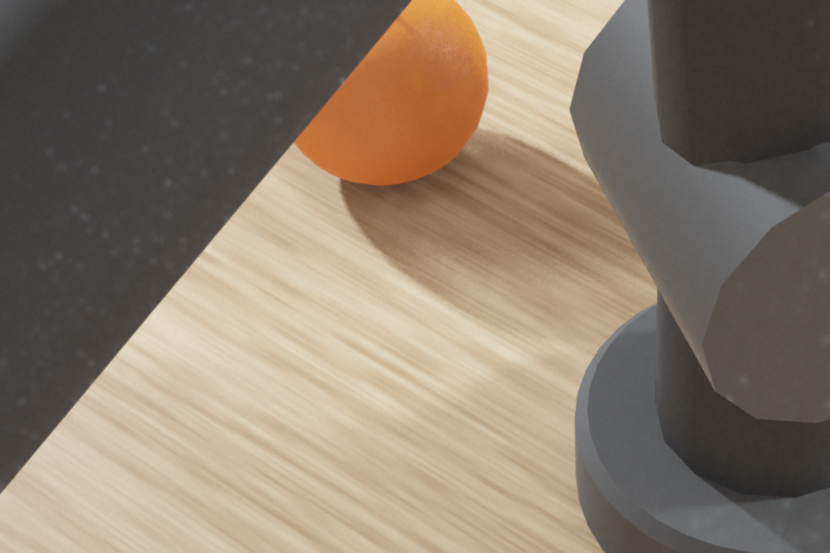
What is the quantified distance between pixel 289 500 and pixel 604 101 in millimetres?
182

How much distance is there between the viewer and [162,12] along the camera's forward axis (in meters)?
0.433

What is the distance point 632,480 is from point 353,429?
0.362 feet

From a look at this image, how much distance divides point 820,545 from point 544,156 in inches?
8.97

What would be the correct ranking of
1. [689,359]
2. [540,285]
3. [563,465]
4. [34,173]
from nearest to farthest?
[34,173]
[689,359]
[563,465]
[540,285]

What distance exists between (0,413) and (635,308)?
1.279 ft

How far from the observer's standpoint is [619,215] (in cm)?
66.6

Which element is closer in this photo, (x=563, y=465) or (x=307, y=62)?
(x=307, y=62)

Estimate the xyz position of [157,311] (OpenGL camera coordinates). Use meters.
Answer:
(-0.090, -0.012, -0.815)

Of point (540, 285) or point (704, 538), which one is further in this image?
point (540, 285)

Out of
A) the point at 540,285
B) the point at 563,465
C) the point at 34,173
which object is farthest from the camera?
the point at 540,285

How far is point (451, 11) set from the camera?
82.2 cm

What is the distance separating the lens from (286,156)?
86.8 cm

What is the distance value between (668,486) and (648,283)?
0.411ft

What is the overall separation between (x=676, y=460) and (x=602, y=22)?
258 millimetres

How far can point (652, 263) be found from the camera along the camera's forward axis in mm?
638

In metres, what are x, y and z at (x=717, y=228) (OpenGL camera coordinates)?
(0.078, 0.012, -0.601)

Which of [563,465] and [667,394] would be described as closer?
[667,394]

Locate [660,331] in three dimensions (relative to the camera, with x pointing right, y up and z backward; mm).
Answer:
(73, -16, -692)

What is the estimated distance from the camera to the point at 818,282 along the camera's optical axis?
606mm

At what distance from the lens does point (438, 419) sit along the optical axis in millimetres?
771

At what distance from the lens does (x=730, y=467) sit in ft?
2.266

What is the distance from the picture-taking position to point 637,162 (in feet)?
2.086
